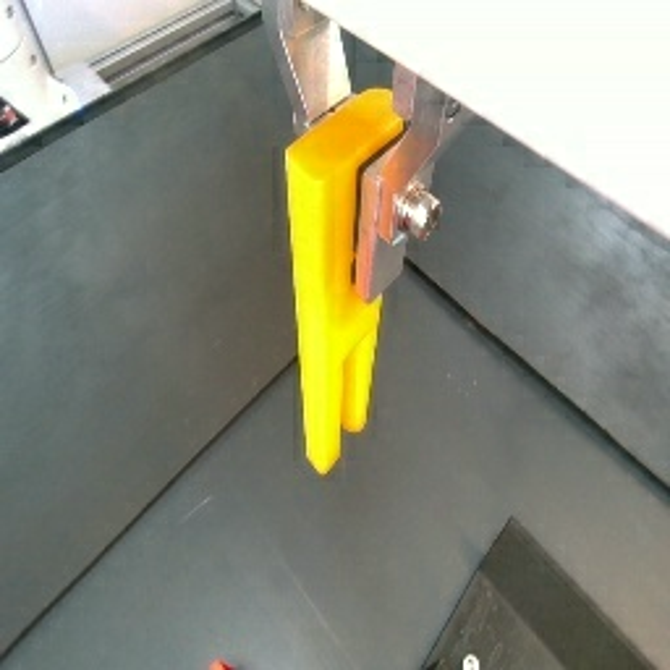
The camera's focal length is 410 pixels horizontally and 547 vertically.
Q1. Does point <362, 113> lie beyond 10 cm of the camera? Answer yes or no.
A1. yes

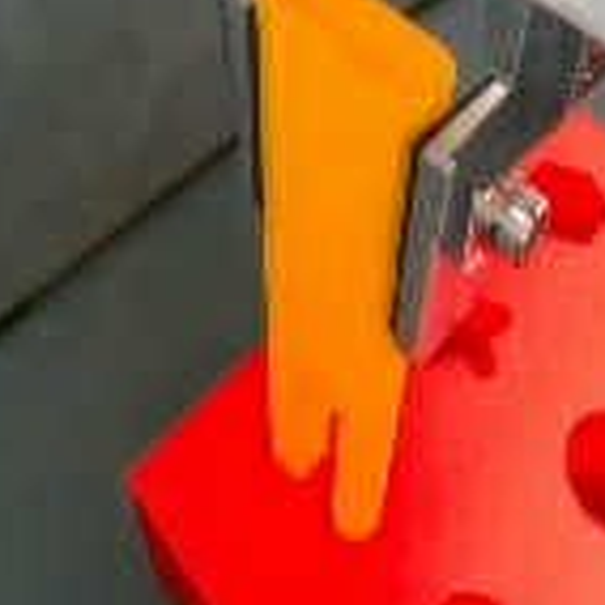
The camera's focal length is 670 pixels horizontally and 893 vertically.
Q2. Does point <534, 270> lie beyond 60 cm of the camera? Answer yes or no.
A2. no

